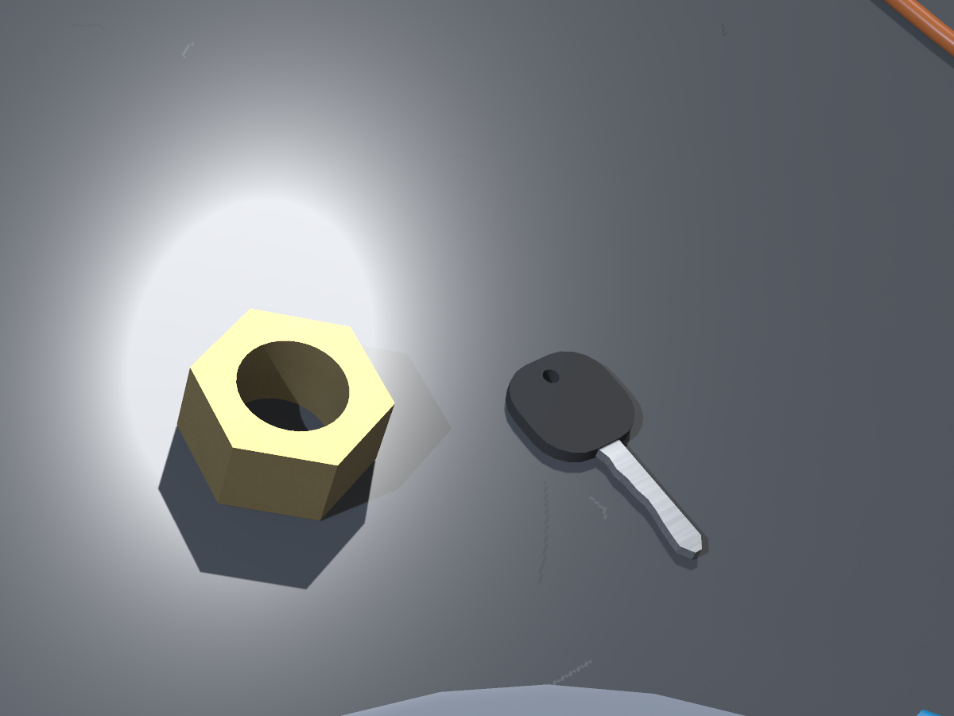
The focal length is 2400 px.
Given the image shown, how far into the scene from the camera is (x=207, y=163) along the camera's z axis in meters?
0.57

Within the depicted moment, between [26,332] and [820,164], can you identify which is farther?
[820,164]

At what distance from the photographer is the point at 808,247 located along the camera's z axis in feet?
1.99

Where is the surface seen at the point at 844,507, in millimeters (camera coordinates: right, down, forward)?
(85, 34, 555)

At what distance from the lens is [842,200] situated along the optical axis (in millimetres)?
620

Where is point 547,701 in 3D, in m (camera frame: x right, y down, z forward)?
(0.014, 0.069, 0.484)

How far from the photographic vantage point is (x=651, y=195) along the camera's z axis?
1.984ft

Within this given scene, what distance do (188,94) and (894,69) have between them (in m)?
0.20

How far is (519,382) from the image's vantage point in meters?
0.55

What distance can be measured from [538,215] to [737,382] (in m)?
0.07

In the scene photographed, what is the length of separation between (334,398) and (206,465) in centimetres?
3.2

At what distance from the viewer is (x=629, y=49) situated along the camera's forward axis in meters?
0.64

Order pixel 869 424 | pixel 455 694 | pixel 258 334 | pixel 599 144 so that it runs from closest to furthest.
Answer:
pixel 455 694, pixel 258 334, pixel 869 424, pixel 599 144

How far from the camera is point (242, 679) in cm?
48.8

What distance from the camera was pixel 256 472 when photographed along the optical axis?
0.50 meters

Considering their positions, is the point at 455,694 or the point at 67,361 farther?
the point at 67,361
